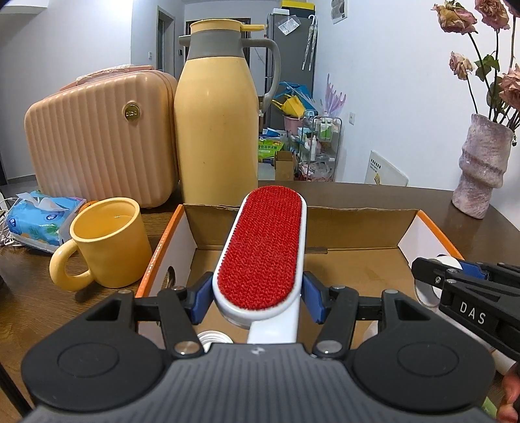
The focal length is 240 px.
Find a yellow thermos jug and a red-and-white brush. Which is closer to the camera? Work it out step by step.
Yellow thermos jug: at (215, 103), depth ≈ 31.4 cm
Red-and-white brush: at (257, 276), depth ≈ 13.4 cm
Comparison: 13.4 < 31.4
Closer to the camera: red-and-white brush
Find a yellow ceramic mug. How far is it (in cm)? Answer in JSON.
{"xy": [105, 243], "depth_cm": 22.0}
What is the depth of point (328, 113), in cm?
209.1
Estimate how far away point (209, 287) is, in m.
0.127
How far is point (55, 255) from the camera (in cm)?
19.8
